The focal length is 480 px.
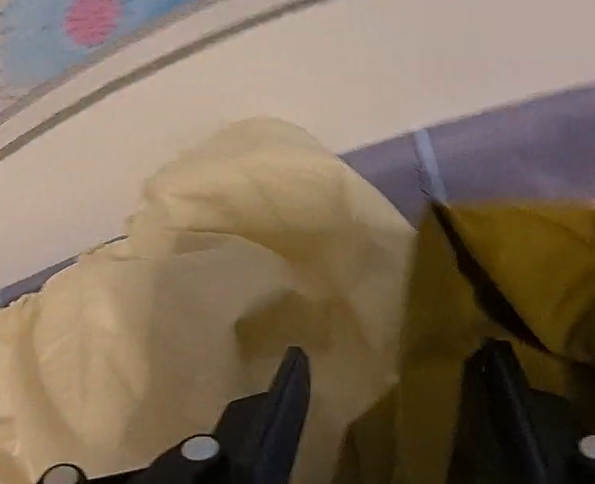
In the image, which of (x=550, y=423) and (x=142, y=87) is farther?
(x=142, y=87)

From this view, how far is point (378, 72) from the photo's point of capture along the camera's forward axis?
0.715 ft

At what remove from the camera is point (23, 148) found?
0.224m

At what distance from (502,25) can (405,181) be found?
9.2 cm

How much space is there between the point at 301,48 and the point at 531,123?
0.409 feet

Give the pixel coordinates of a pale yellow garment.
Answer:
(142, 324)

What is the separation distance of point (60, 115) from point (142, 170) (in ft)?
0.174

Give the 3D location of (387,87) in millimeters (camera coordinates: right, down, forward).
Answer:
(42, -75, 224)

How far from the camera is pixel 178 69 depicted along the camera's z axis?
0.680 ft

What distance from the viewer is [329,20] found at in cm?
19.8

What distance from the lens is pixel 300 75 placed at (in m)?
0.216

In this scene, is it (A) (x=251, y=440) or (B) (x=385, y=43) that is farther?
(B) (x=385, y=43)

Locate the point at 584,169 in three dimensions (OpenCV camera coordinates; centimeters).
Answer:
(15.5, -4.0, 22.9)

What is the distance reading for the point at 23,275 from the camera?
28.8cm

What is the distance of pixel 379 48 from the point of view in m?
0.209

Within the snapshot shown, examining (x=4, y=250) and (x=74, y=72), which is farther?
(x=4, y=250)

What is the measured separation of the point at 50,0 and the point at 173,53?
64 millimetres

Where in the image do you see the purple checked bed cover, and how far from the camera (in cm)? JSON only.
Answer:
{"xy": [558, 150], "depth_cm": 22.9}

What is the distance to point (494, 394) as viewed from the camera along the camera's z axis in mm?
93
